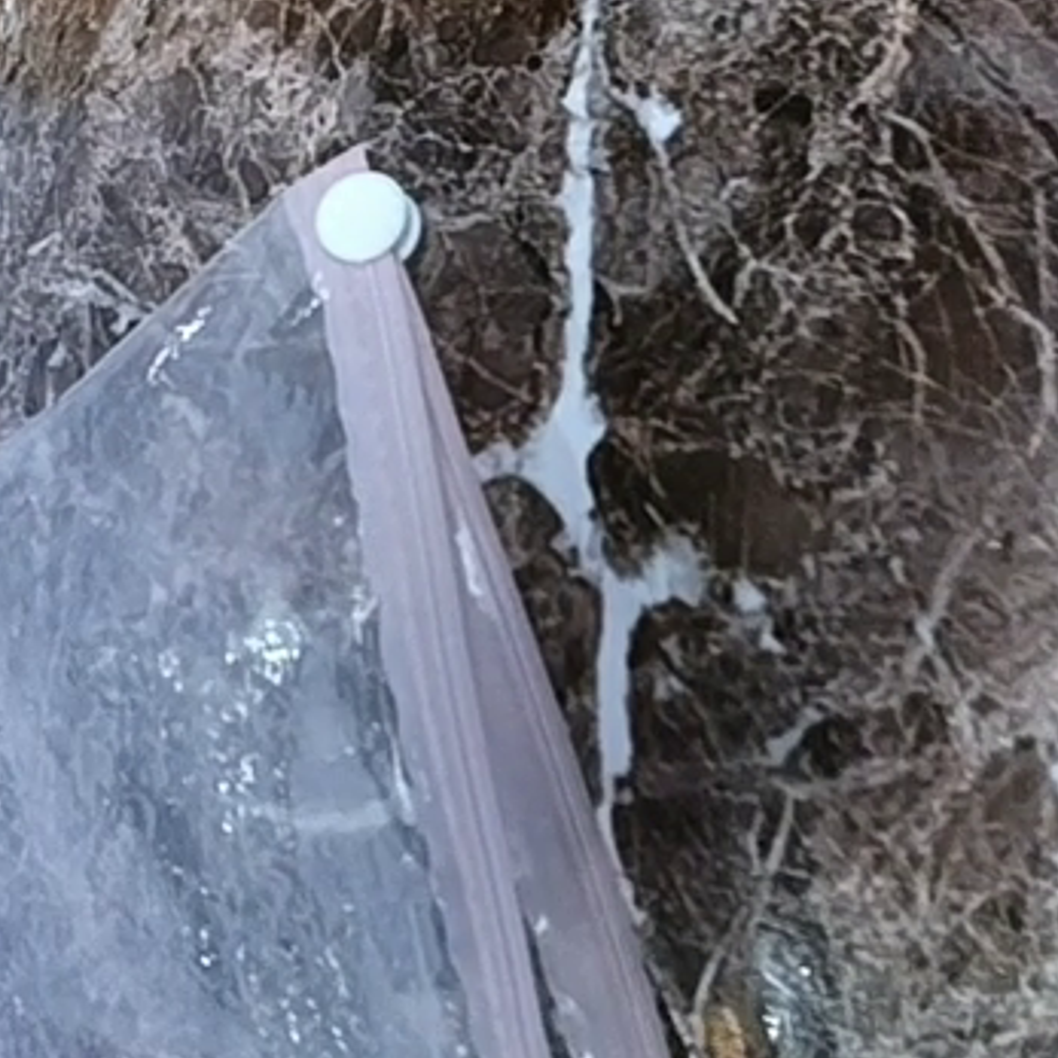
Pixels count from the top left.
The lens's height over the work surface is 0.154 m.
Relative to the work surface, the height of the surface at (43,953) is 0.000 m.
